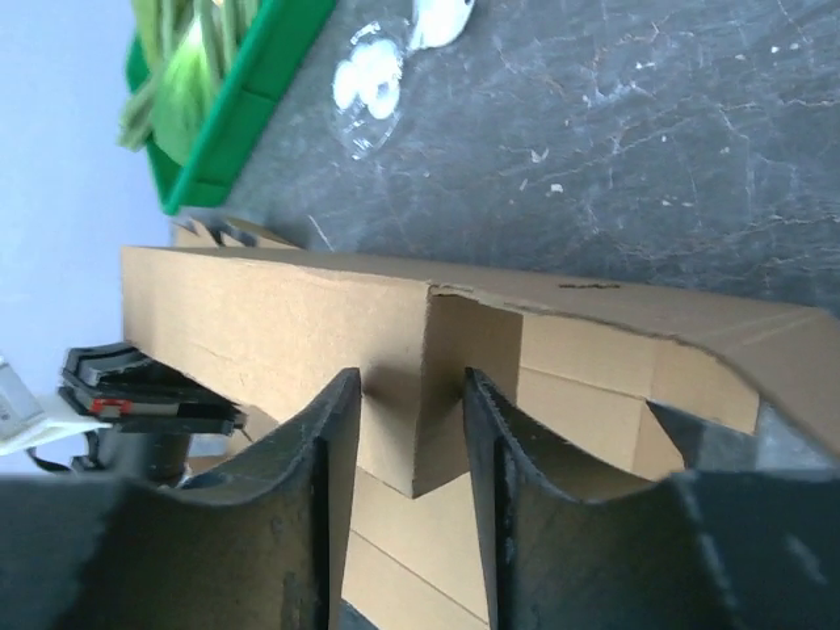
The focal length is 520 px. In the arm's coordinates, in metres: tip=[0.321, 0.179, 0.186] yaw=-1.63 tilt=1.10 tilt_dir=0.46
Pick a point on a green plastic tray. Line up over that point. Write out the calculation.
Green plastic tray: pixel (284, 29)
Spot straight below the gripper: (409, 378)
Offset right in the picture ≈ -0.275 m
Offset up in the picture ≈ 0.267 m
Picture right, in the arm's axes = (cos(yaw), sin(yaw)) = (cos(-1.63), sin(-1.63)) = (-0.059, -0.998)
Picture up, in the arm's axes = (-sin(yaw), cos(yaw)) = (0.998, -0.059)
Move = offset right × picture right + offset up × picture up = -0.275 × (-0.059, -0.998) + 0.267 × (0.998, -0.059) = (0.283, 0.259) m
New position = tip + move = (0.321, 0.179) + (0.283, 0.259) = (0.604, 0.438) m
Length of the move = √(0.283² + 0.259²) = 0.384 m
Lined up already (within 0.02 m)? 0.384 ≥ 0.02, so no
